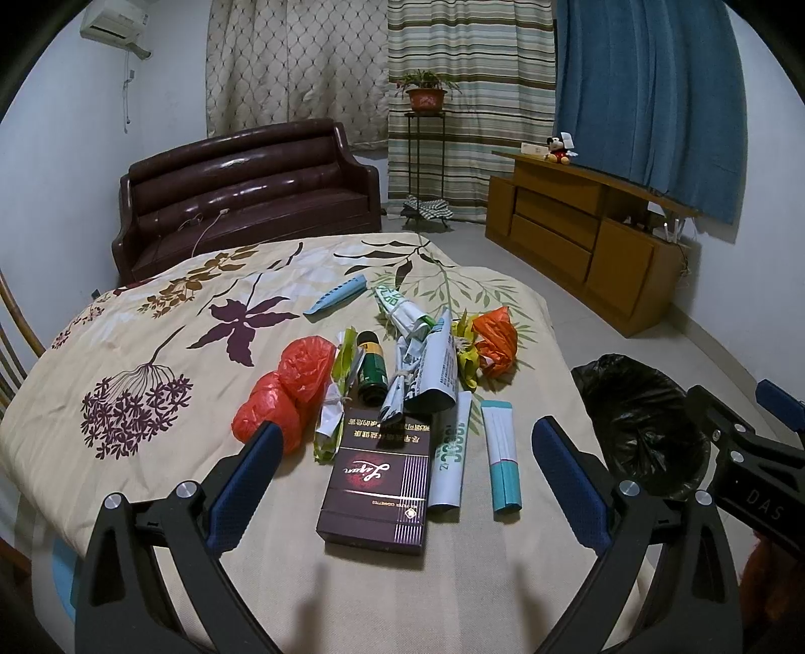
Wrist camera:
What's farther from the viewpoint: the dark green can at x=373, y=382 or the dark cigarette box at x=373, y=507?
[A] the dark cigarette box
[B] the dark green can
B
